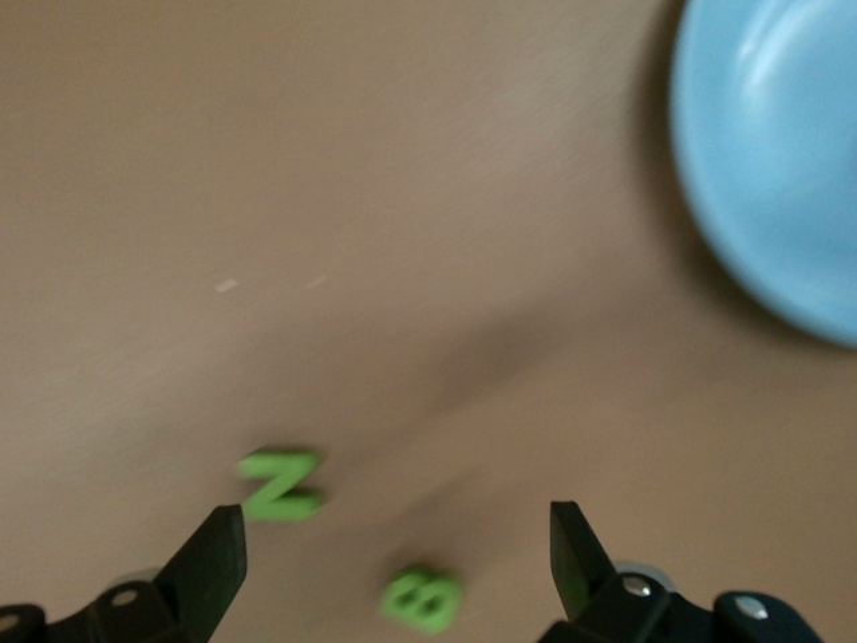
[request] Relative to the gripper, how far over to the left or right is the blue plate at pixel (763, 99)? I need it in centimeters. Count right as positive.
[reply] 14.5
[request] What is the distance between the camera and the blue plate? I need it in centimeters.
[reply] 20.6
